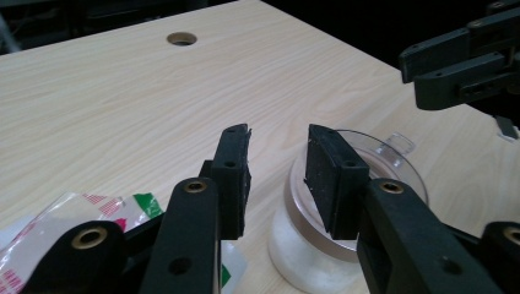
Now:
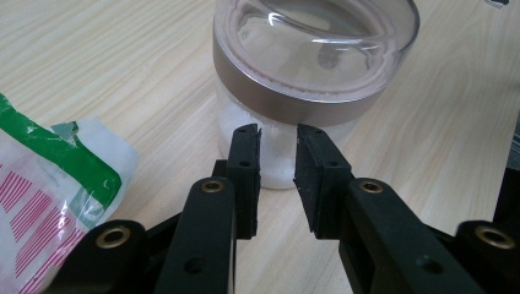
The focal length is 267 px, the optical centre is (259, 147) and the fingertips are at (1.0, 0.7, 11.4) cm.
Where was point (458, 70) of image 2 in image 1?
[474, 195]
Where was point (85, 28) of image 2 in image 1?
[178, 128]
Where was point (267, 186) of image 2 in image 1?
[301, 288]
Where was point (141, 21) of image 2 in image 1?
[219, 126]
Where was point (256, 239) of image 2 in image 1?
out of view
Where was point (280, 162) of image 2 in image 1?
[314, 272]
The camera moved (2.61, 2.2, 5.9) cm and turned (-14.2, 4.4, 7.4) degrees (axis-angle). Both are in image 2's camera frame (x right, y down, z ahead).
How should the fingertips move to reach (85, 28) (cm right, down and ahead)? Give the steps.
Match in image 1: (178, 128)
Lens distortion: small
Corrected for the turn = (178, 128) rotated by (14.2, -4.4, -7.4) degrees = (144, 71)
Parallax in x = 144 - 85 = 59 px
Pixels from centre = 144 - 259 = -115 px
Depth = (focal length * move right - pixels from centre * move ahead) / parallax = (267 * 2.61 - (-115) * 5.9) / 59 = (696.87 - (-678.5)) / 59 = 1375.37 / 59 = 23.3 cm
Right of the camera: about -15.4 cm
Down from the camera: about -10.5 cm
Offset = (right, down, depth) - fingertips = (-15.4, -10.5, 23.3) - (1.0, 0.7, 11.4) = (-16.4, -11.2, 11.9) cm
Between the fingers? no
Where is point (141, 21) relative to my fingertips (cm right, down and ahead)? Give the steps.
Match in image 1: (219, 126)
Lens distortion: small
Corrected for the turn = (219, 126) rotated by (14.2, -4.4, -7.4) degrees = (188, 63)
Parallax in x = 188 - 141 = 47 px
Pixels from centre = 188 - 259 = -71 px
Depth = (focal length * move right - pixels from centre * move ahead) / parallax = (267 * 2.61 - (-71) * 5.9) / 47 = (696.87 - (-418.9)) / 47 = 1115.77 / 47 = 23.7 cm
Right of the camera = (x - centre x) * depth / focal length = (141 - 259) * 23.7 / 267 = -10.5 cm
Down from the camera = (y - centre y) * depth / focal length = (21 - 147) * 23.7 / 267 = -11.2 cm
Offset = (right, down, depth) - fingertips = (-10.5, -11.2, 23.7) - (1.0, 0.7, 11.4) = (-11.5, -11.9, 12.3) cm
Between the fingers? no
